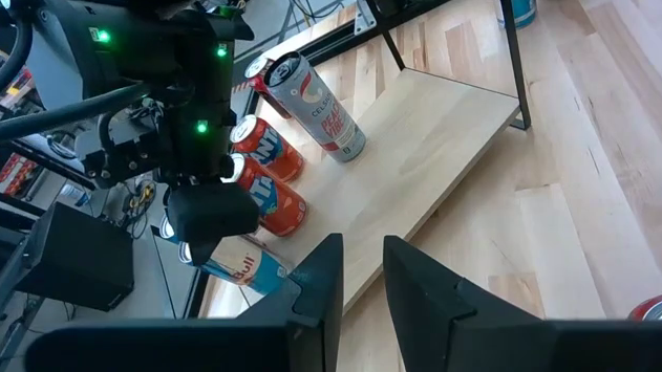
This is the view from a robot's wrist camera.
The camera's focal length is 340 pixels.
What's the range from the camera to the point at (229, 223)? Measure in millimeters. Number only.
250
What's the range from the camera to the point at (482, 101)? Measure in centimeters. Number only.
40.9
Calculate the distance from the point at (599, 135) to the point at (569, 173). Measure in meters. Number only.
0.053
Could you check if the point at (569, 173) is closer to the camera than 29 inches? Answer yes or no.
Yes
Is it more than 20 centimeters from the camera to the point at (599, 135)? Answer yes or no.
Yes
